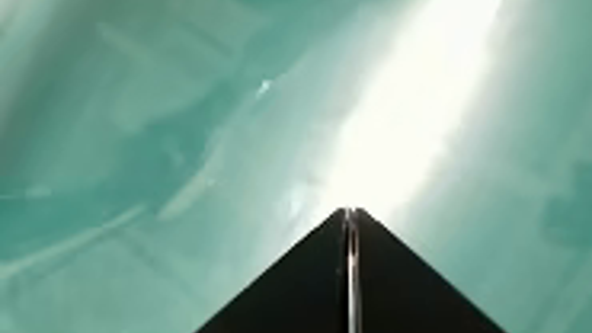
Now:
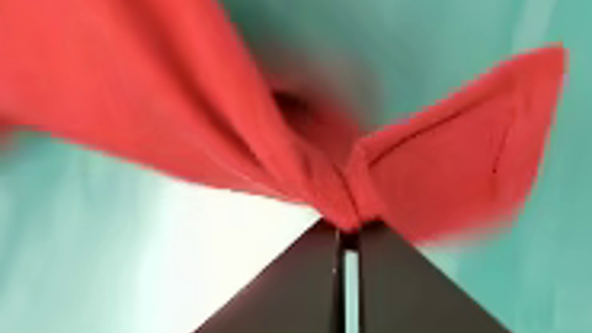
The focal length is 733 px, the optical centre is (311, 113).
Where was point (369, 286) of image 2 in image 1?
on the gripper
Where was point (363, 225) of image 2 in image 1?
on the gripper
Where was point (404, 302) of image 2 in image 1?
on the gripper
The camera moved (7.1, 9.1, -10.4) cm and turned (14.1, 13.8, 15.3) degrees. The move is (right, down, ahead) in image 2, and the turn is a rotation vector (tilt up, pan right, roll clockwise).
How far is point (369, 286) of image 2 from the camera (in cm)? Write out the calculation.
In image 1: it moves with the camera, so can't triangulate
Estimated depth ~ 12.7 cm
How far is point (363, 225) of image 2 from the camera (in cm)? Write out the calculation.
In image 1: it moves with the camera, so can't triangulate
Estimated depth ~ 15.2 cm
